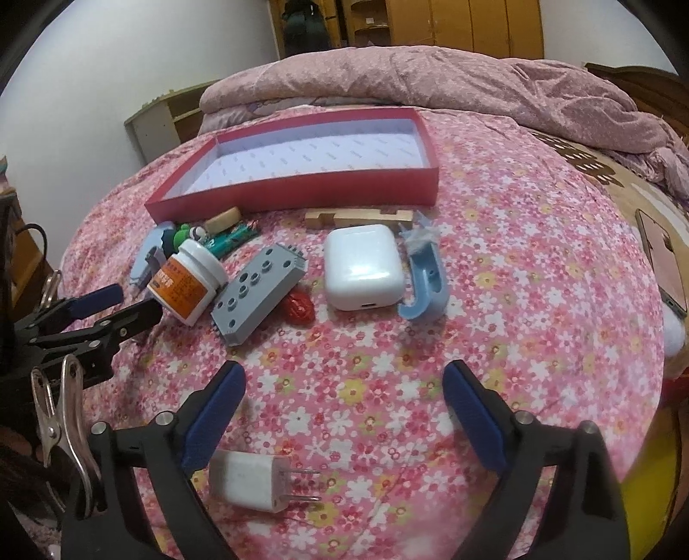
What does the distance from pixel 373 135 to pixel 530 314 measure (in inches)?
10.31

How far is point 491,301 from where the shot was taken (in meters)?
0.133

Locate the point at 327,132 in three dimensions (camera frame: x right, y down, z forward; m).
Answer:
(-0.022, -0.200, 0.296)

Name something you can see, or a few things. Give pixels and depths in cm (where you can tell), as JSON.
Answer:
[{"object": "orange label", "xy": [187, 284], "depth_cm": 13.7}, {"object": "blue hook", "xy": [424, 284], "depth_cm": 14.0}, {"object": "white earbud case", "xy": [364, 265], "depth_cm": 13.8}, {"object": "phone", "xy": [661, 258]}, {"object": "white charger plug", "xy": [254, 478], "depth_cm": 7.8}]

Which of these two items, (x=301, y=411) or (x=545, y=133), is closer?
(x=301, y=411)

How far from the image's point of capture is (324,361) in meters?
0.129

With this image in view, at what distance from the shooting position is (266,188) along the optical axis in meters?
0.185

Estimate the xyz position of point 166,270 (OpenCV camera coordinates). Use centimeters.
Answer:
(-10.8, -1.2, 13.4)

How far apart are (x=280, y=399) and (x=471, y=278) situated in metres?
0.125

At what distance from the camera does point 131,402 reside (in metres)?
0.121

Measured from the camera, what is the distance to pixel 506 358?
0.113 m

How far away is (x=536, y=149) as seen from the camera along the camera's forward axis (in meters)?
0.274

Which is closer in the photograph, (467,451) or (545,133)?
(467,451)

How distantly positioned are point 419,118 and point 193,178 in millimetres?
280

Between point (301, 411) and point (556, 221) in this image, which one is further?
point (556, 221)

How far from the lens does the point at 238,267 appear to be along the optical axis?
17.7cm

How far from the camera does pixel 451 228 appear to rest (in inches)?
6.69

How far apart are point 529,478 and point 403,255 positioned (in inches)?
5.51
